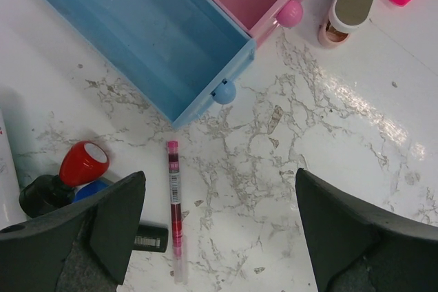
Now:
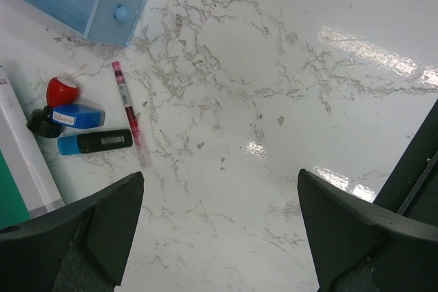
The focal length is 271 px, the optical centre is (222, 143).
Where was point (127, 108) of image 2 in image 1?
[173, 205]
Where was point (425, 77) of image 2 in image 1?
out of view
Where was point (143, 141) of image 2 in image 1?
[184, 249]
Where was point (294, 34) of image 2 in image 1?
[416, 175]
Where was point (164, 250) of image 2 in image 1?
out of view
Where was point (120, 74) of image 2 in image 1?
[176, 160]
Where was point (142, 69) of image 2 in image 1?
[208, 160]
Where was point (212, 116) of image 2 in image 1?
[285, 241]
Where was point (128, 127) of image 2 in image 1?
[167, 226]
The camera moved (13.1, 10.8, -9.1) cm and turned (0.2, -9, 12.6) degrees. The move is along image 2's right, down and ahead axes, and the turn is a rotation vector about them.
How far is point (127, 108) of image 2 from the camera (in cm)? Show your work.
Same point in image 1: (173, 205)
Lens distortion: small
Without the rotation = (173, 205) rotated by (-0.2, 9, -12.6) degrees = (230, 210)
Disparity in x = 230 − 127 = 103 px
Pixels from centre = 230 − 222 = 8 px
Depth = (focal length × move right − pixels from centre × move ahead) / disparity = (271 × 13.1 − 8 × (-9.1)) / 103 = (3550.1 − (-72.8)) / 103 = 3622.9 / 103 = 35.2 cm
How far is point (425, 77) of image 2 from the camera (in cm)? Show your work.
Same point in image 1: out of view, so can't triangulate
Depth ≈ 28.3 cm
